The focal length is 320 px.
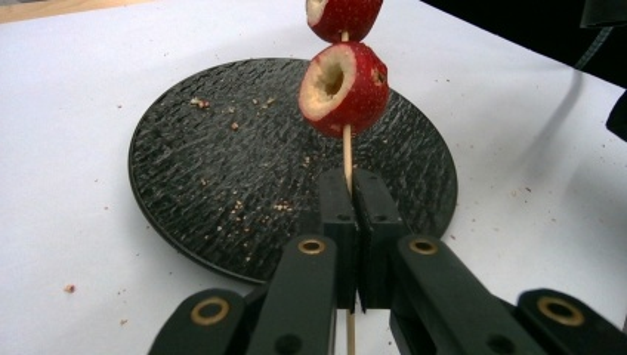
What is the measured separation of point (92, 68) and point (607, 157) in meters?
0.46

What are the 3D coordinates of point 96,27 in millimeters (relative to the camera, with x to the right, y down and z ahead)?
(-217, -151, 319)

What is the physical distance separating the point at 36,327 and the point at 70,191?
0.257 ft

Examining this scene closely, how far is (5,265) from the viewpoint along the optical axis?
6.14 inches

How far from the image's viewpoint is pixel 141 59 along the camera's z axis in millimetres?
290

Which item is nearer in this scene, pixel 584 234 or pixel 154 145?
pixel 154 145

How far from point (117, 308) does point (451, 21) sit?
53.0 centimetres

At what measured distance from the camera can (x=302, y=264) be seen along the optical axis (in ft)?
0.22

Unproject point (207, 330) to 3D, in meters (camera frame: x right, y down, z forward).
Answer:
(-0.018, 0.025, 0.053)

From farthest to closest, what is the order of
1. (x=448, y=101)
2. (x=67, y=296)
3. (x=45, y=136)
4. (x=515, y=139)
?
(x=448, y=101) > (x=515, y=139) > (x=45, y=136) > (x=67, y=296)

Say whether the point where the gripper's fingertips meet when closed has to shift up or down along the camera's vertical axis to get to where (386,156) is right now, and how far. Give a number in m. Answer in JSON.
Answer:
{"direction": "up", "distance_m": 0.023}

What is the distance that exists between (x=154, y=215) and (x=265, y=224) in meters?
0.06

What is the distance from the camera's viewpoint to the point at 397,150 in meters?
0.23

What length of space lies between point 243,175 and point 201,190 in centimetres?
2.8

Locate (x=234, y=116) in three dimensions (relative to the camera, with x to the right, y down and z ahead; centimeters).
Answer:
(-5.9, -4.6, 23.8)

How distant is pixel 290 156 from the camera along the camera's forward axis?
22.3 centimetres

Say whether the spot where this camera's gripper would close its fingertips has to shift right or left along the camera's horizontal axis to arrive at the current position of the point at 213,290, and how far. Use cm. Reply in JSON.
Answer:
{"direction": "left", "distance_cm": 2.9}

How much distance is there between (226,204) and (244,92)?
0.361ft

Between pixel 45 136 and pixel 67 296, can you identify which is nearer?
pixel 67 296

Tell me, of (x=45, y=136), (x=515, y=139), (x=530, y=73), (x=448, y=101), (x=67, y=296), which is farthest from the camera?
(x=530, y=73)

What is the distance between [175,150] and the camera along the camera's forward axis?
0.20m

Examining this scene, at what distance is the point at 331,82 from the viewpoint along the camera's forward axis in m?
0.10

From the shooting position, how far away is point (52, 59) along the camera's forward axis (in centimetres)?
27.2

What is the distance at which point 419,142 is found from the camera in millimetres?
238

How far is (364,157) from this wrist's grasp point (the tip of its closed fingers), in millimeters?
123

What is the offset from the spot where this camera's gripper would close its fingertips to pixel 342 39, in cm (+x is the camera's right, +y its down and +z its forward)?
(0.1, -5.8, 0.3)

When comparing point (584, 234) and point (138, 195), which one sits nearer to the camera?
point (138, 195)
